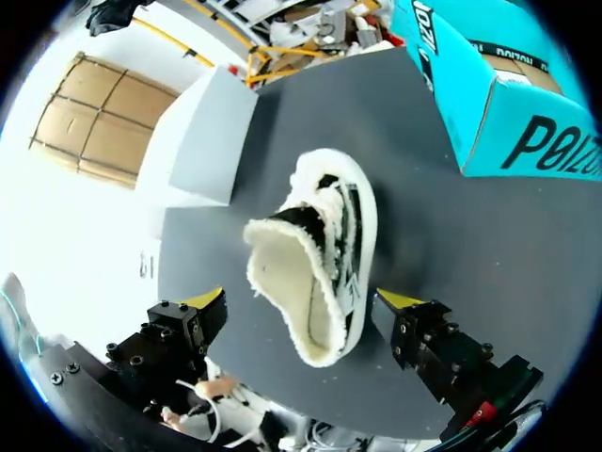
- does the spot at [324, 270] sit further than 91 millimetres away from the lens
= yes
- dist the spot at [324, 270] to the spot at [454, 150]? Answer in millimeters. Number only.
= 221
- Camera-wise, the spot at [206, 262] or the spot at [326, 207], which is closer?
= spot at [326, 207]
